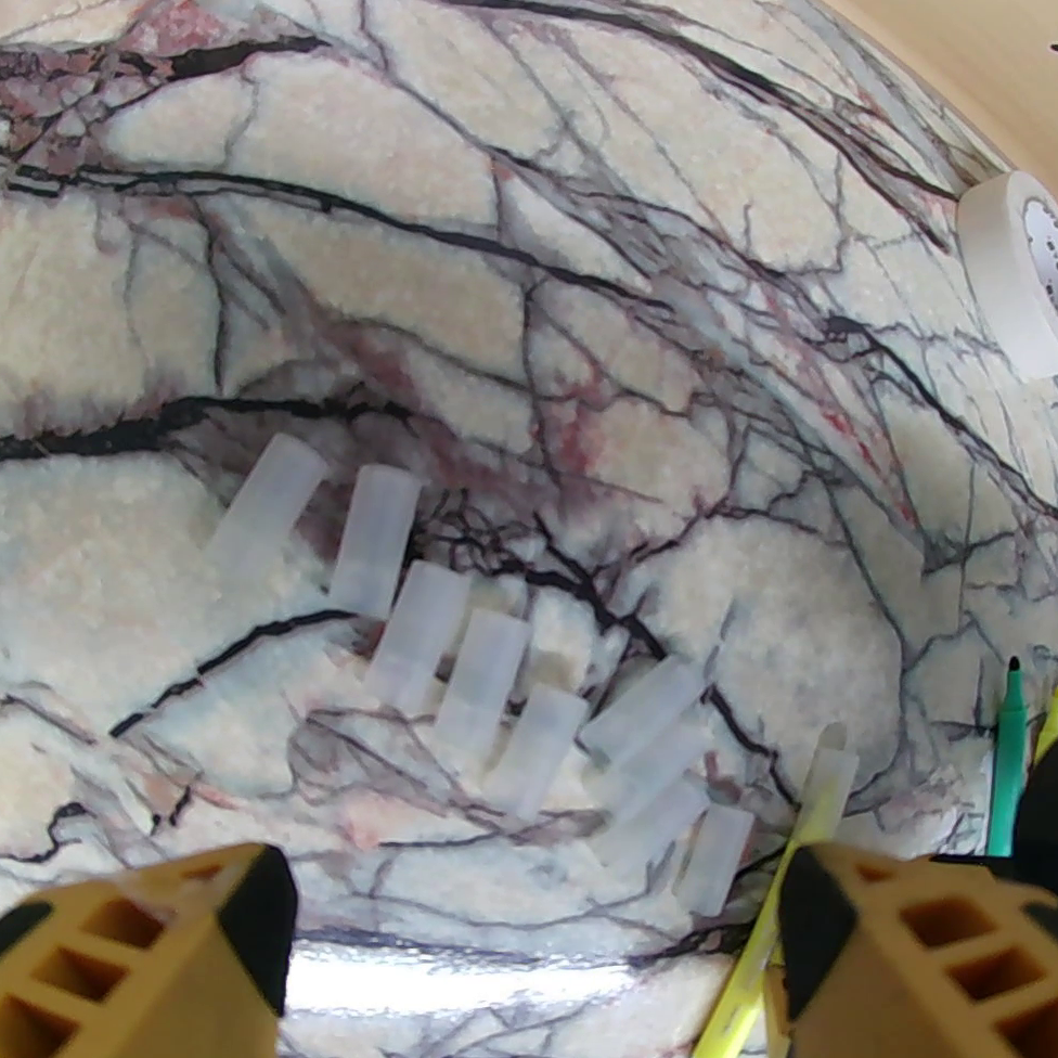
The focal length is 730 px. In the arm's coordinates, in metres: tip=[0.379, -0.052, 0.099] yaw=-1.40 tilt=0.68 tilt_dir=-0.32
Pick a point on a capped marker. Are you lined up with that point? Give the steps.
Capped marker: at (822, 797)
Where the gripper would land if lowered straight down: (375, 746)
Offset right in the image ~ 0.148 m
Offset up in the image ~ -0.032 m
Image right, in the arm's axes = (cos(yaw), sin(yaw)) = (cos(-1.40), sin(-1.40)) = (0.170, -0.985)
Image up, in the arm's axes = (-sin(yaw), cos(yaw)) = (0.985, 0.170)
Move = offset right * image right + offset up * image up = 0.148 * (0.170, -0.985) + (-0.032) * (0.985, 0.170) = (-0.006, -0.151) m
Goal = tip + move = (0.379, -0.052) + (-0.006, -0.151) = (0.373, -0.203) m
Distance to move = sqrt((-0.006)**2 + (-0.151)**2) = 0.151 m
Lined up (within 0.02 m)? 0.151 >= 0.02, so no
